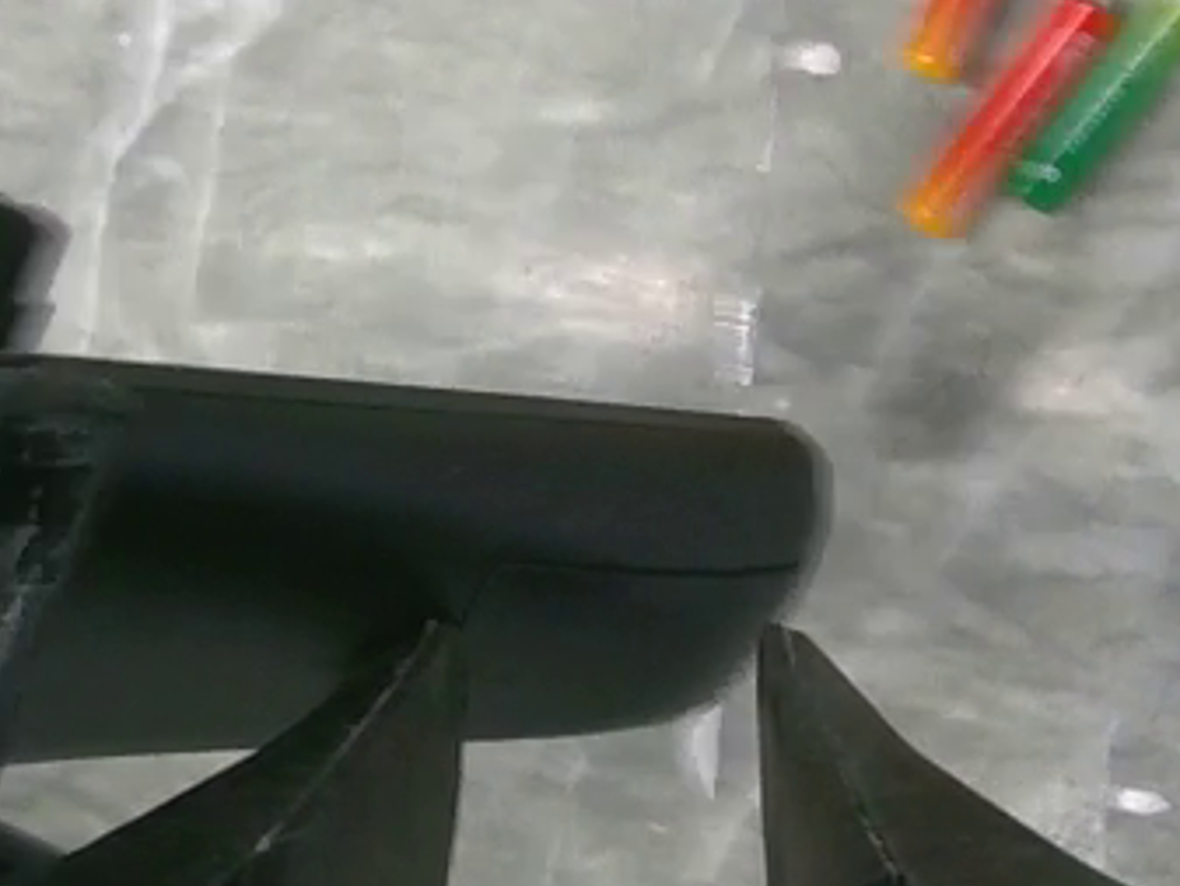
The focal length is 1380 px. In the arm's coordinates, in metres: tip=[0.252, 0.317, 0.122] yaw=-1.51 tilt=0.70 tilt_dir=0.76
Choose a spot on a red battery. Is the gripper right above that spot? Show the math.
Red battery: at (1076, 26)
Where the gripper would land: (722, 563)
Gap right in the picture ≈ 0.020 m
Gap up in the picture ≈ 0.061 m
Picture right, in the arm's axes = (cos(yaw), sin(yaw)) = (cos(-1.51), sin(-1.51)) = (0.061, -0.998)
Picture up, in the arm's axes = (-sin(yaw), cos(yaw)) = (0.998, 0.061)
Move = gap right · picture right + gap up · picture up = 0.020 · (0.061, -0.998) + 0.061 · (0.998, 0.061) = (0.062, -0.016) m
New position = tip + move = (0.252, 0.317) + (0.062, -0.016) = (0.314, 0.301) m
Distance to move = √(0.062² + (-0.016)²) = 0.064 m
Lined up (within 0.02 m)? 0.064 ≥ 0.02, so no
